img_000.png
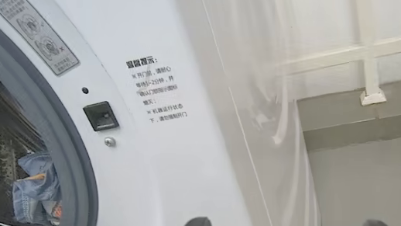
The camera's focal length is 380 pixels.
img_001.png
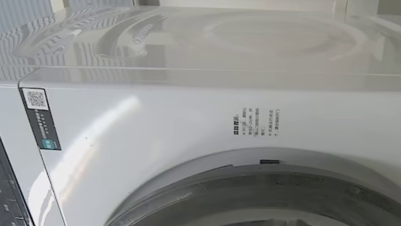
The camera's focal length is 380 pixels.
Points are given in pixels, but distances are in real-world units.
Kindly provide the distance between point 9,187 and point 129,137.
15.9 cm
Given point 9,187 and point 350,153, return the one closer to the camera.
point 350,153
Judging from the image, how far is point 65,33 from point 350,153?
40.0 cm
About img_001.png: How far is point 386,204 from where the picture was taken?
32.5 cm
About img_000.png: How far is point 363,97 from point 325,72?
13.6 cm
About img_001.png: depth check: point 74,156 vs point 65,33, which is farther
point 65,33
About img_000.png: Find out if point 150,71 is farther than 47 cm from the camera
no
